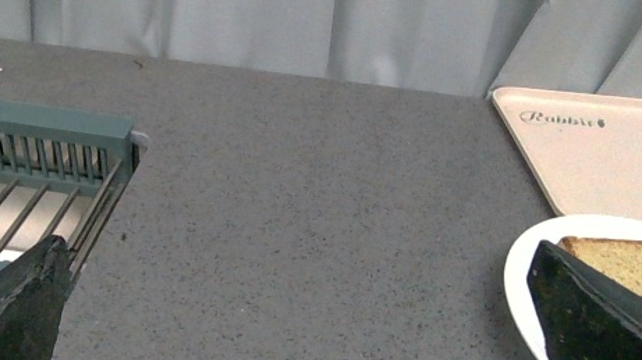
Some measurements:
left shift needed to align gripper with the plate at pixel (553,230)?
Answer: no
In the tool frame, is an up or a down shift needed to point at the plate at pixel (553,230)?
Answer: down
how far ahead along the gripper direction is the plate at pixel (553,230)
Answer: around 26.1 cm
